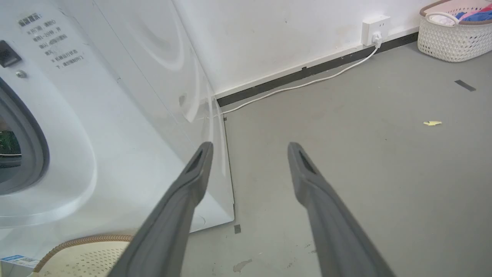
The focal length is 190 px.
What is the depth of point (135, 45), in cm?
24.5
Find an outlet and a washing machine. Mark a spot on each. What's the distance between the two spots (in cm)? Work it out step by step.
Outlet: at (374, 25), depth ≈ 69.6 cm
Washing machine: at (110, 110), depth ≈ 21.0 cm
Difference across the image ≈ 75.8 cm
Depth difference = 69.6 - 21.0 = 48.6 cm
Straight-line distance = √(difference across the image² + depth difference²) = √(75.8² + 48.6²) = 90.0 cm
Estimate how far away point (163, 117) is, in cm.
26.1
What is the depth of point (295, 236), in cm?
42.7
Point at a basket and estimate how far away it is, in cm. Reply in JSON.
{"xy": [451, 47], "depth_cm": 61.1}
